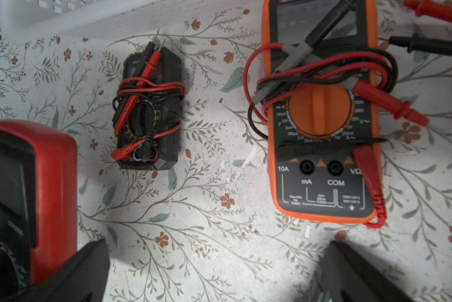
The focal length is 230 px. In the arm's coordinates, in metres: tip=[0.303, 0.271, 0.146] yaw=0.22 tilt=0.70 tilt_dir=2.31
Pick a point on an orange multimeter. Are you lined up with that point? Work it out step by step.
Orange multimeter: pixel (320, 104)
Where the gripper would land, going straight down: (277, 198)
Offset right in the image ~ 0.041 m
Offset up in the image ~ 0.073 m
Image right, in the arm's axes = (cos(yaw), sin(yaw)) = (cos(0.22), sin(0.22)) = (0.976, 0.218)
Image up, in the arm's axes = (-sin(yaw), cos(yaw)) = (-0.218, 0.976)
Move = offset right * image right + offset up * image up = 0.041 * (0.976, 0.218) + 0.073 * (-0.218, 0.976) = (0.024, 0.080) m
New position = tip + move = (0.303, 0.271) + (0.024, 0.080) = (0.327, 0.351) m
Distance to move = sqrt(0.024**2 + 0.080**2) = 0.084 m
Lined up (within 0.02 m)? 0.084 >= 0.02, so no
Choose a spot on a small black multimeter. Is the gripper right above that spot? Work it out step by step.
Small black multimeter: pixel (150, 111)
Where the gripper would land, going straight down: (277, 198)
Offset right in the image ~ -0.123 m
Offset up in the image ~ 0.079 m
Image right, in the arm's axes = (cos(yaw), sin(yaw)) = (cos(0.22), sin(0.22)) = (0.976, 0.218)
Image up, in the arm's axes = (-sin(yaw), cos(yaw)) = (-0.218, 0.976)
Move = offset right * image right + offset up * image up = -0.123 * (0.976, 0.218) + 0.079 * (-0.218, 0.976) = (-0.137, 0.050) m
New position = tip + move = (0.303, 0.271) + (-0.137, 0.050) = (0.166, 0.321) m
Distance to move = sqrt((-0.137)**2 + 0.050**2) = 0.146 m
Lined up (within 0.02 m)? 0.146 >= 0.02, so no
